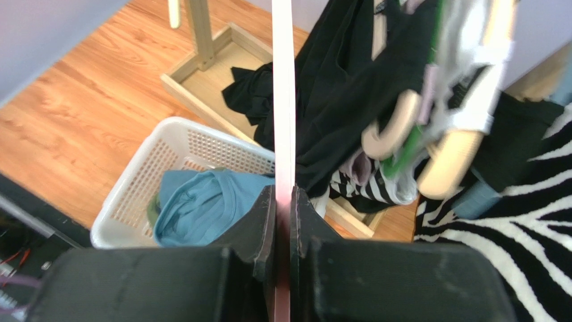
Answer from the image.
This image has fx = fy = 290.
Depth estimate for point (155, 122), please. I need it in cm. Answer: about 65.5 centimeters
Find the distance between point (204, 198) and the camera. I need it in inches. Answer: about 20.1 inches
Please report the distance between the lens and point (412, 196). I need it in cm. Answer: about 32.7 centimeters
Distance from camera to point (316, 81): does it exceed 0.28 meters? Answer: yes
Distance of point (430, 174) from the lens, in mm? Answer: about 231 millimeters
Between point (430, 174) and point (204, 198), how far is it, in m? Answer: about 0.385 meters
